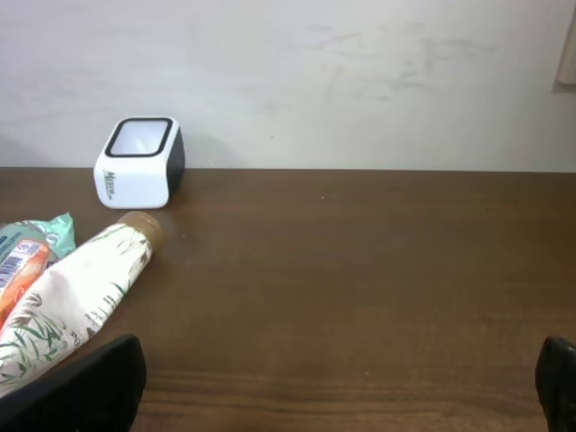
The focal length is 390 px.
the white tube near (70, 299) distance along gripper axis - 6.5 in.
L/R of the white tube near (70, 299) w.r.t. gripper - Left.
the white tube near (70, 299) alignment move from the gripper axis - Left by 7.9 in; down by 4.2 in.
